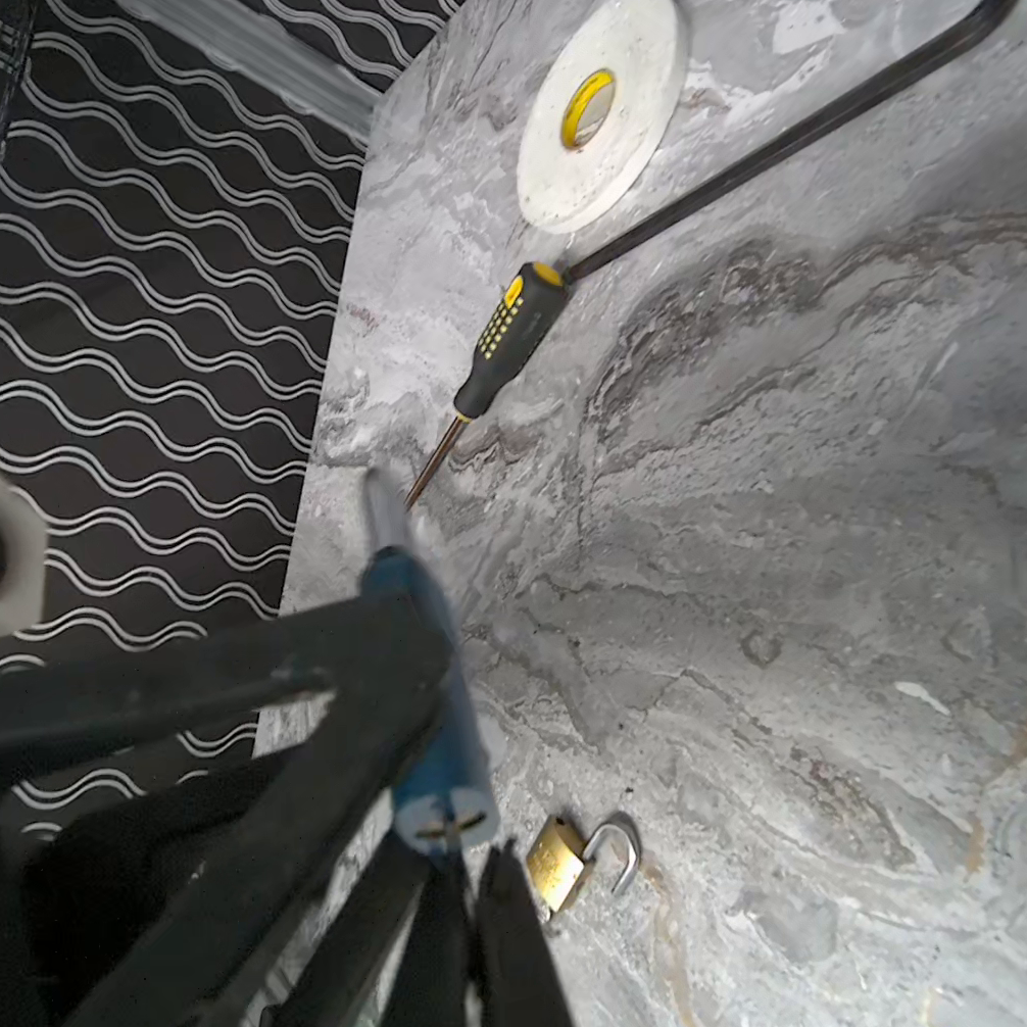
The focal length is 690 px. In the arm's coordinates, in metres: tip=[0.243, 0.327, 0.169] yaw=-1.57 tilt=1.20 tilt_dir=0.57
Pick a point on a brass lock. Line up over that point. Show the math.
Brass lock: at (555, 864)
Where the gripper would land: (468, 896)
Gap right in the picture ≈ -0.143 m, ignoring height (the point only appears right of the landing spot because of the viewpoint)
Gap up in the picture ≈ 0.000 m
Picture right, in the arm's axes = (cos(yaw), sin(yaw)) = (cos(-1.57), sin(-1.57)) = (0.001, -1.000)
Picture up, in the arm's axes = (-sin(yaw), cos(yaw)) = (1.000, 0.001)
Move = gap right × picture right + gap up × picture up = -0.143 × (0.001, -1.000) + 0.000 × (1.000, 0.001) = (0.000, 0.143) m
New position = tip + move = (0.243, 0.327) + (0.000, 0.143) = (0.243, 0.470) m
Length of the move = √(0.000² + 0.143²) = 0.143 m
Lined up before moving (within 0.02 m)? 0.143 ≥ 0.02, so no
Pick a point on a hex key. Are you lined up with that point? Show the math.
Hex key: at (780, 150)
Where the gripper would land: (468, 896)
Gap right in the picture ≈ 0.007 m
Gap up in the picture ≈ 0.235 m
Picture right, in the arm's axes = (cos(yaw), sin(yaw)) = (cos(-1.57), sin(-1.57)) = (0.001, -1.000)
Picture up, in the arm's axes = (-sin(yaw), cos(yaw)) = (1.000, 0.001)
Move = gap right × picture right + gap up × picture up = 0.007 × (0.001, -1.000) + 0.235 × (1.000, 0.001) = (0.235, -0.007) m
New position = tip + move = (0.243, 0.327) + (0.235, -0.007) = (0.478, 0.320) m
Length of the move = √(0.235² + (-0.007)²) = 0.235 m
Lined up (within 0.02 m)? 0.235 ≥ 0.02, so no
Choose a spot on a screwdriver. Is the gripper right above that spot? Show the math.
Screwdriver: at (505, 332)
Where the gripper would land: (468, 896)
Gap right in the picture ≈ -0.140 m, ignoring height (the point only appears right of the landing spot because of the viewpoint)
Gap up in the picture ≈ 0.237 m
Picture right, in the arm's axes = (cos(yaw), sin(yaw)) = (cos(-1.57), sin(-1.57)) = (0.001, -1.000)
Picture up, in the arm's axes = (-sin(yaw), cos(yaw)) = (1.000, 0.001)
Move = gap right × picture right + gap up × picture up = -0.140 × (0.001, -1.000) + 0.237 × (1.000, 0.001) = (0.237, 0.140) m
New position = tip + move = (0.243, 0.327) + (0.237, 0.140) = (0.480, 0.467) m
Length of the move = √(0.237² + 0.140²) = 0.275 m
Lined up (within 0.02 m)? 0.275 ≥ 0.02, so no
